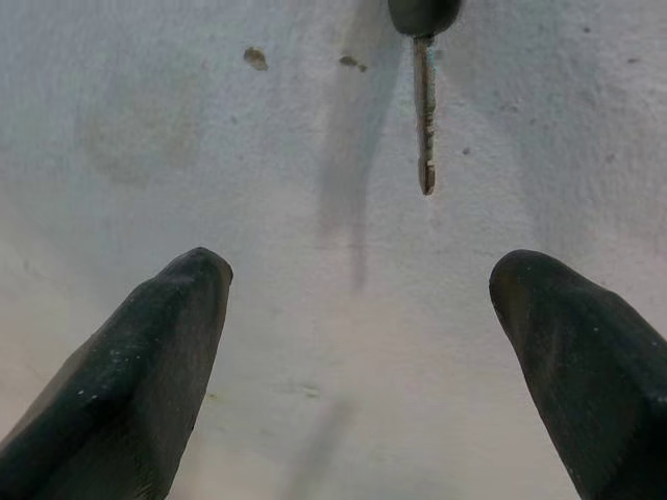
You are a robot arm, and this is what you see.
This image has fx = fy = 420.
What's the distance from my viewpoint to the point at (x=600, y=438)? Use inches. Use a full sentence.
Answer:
Looking through the camera, the point at (x=600, y=438) is about 2.6 inches away.
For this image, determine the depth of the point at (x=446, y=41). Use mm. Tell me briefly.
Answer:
The point at (x=446, y=41) is at a depth of 125 millimeters.
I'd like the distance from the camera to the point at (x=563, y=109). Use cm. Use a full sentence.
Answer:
From the lens, the point at (x=563, y=109) is about 12.7 centimeters away.
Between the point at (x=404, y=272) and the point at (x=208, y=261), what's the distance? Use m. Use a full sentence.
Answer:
A straight line from the point at (x=404, y=272) to the point at (x=208, y=261) would be 0.108 meters long.
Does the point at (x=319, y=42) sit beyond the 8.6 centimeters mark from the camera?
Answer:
yep
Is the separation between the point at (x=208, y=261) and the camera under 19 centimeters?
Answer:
yep
